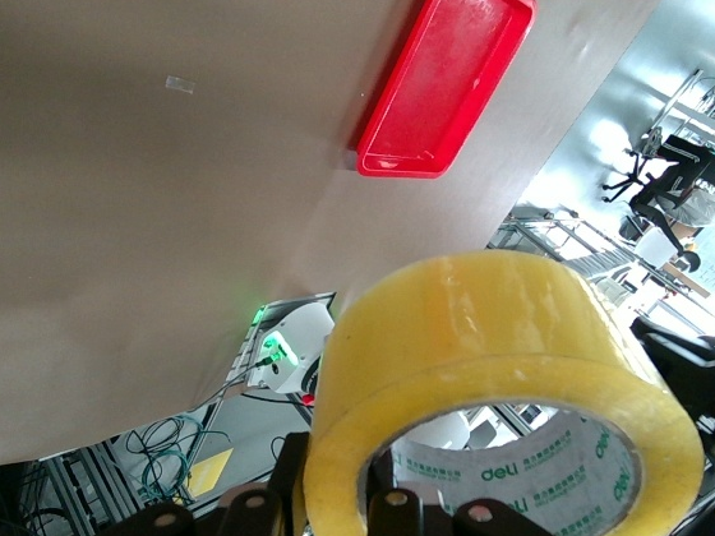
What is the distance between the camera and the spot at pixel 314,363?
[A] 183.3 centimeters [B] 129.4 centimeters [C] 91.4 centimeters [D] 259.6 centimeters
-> C
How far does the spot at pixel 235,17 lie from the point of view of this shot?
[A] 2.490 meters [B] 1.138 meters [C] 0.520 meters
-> C
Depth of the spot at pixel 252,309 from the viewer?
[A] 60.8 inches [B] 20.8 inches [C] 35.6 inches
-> C
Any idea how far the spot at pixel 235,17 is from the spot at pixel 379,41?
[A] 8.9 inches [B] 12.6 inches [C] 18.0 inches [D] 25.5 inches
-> A
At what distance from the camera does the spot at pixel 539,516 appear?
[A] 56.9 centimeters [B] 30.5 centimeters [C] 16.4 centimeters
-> C
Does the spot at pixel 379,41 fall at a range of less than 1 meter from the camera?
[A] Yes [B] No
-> A
